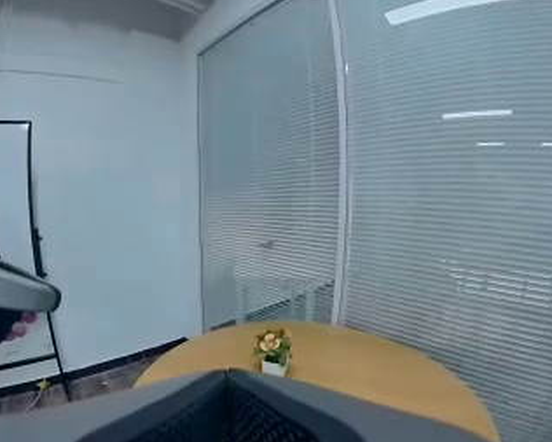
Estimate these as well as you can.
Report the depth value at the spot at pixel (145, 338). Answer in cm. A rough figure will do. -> 172 centimetres.
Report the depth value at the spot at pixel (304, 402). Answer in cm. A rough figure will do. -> 8 centimetres.
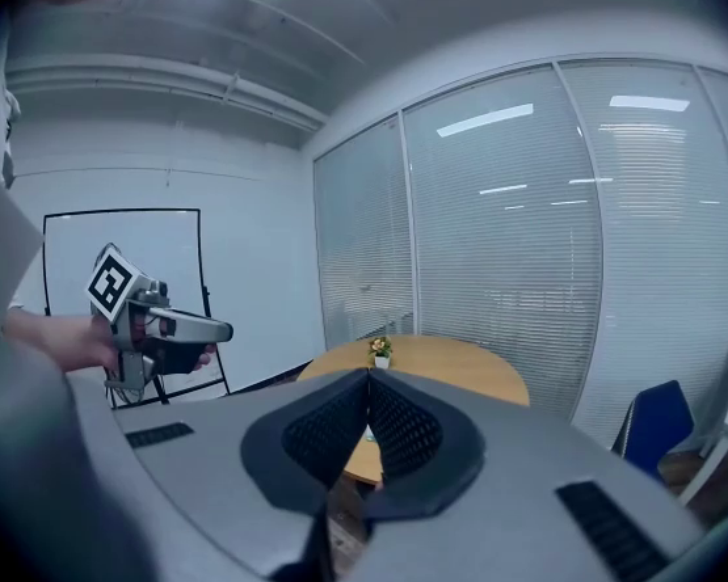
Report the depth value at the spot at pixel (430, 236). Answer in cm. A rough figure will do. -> 120 centimetres.
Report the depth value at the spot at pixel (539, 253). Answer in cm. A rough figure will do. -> 80 centimetres.
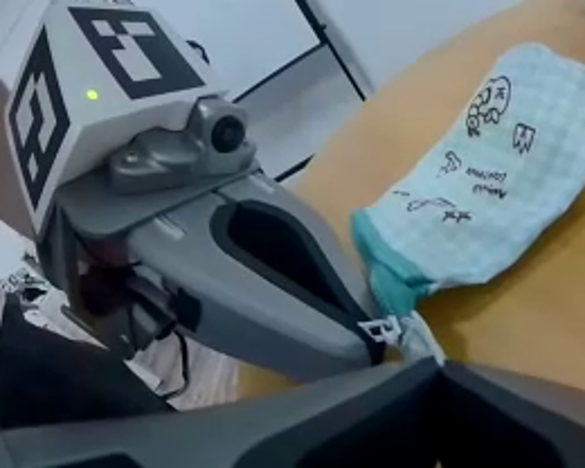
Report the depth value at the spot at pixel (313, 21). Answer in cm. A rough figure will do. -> 135 centimetres.
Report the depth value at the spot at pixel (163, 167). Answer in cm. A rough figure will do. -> 14 centimetres.
